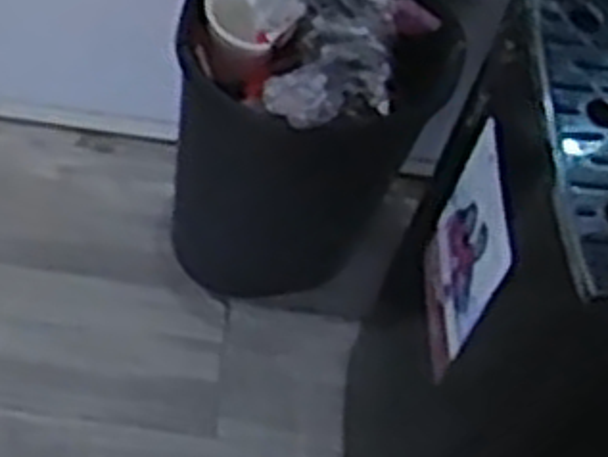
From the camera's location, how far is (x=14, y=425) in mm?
1191

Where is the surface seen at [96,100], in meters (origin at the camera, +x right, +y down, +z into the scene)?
(-0.208, -0.128, 1.297)

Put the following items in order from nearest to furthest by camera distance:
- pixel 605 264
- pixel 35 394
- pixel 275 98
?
pixel 605 264 → pixel 275 98 → pixel 35 394

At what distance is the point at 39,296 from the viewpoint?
1262 mm

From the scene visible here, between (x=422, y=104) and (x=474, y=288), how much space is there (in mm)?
283

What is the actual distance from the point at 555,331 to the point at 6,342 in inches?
20.03

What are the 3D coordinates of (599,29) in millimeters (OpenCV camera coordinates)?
(176, -119, 788)

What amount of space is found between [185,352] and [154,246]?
0.390ft

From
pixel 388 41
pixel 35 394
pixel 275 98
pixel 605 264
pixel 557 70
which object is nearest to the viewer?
pixel 605 264

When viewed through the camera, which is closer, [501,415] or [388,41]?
[388,41]

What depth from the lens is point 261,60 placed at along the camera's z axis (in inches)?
41.87

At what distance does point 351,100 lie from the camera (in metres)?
1.063

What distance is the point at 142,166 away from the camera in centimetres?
132.4

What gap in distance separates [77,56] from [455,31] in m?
0.386

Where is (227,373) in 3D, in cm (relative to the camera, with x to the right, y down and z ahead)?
(-7.4, 13.9, 125.8)

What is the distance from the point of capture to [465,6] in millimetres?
1131

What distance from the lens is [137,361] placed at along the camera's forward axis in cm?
124.8

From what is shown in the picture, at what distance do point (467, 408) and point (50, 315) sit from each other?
410 millimetres

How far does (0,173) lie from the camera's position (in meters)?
1.326

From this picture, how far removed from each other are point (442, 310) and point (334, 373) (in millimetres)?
361

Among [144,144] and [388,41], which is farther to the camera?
[144,144]

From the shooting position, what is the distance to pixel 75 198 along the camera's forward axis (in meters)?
1.322
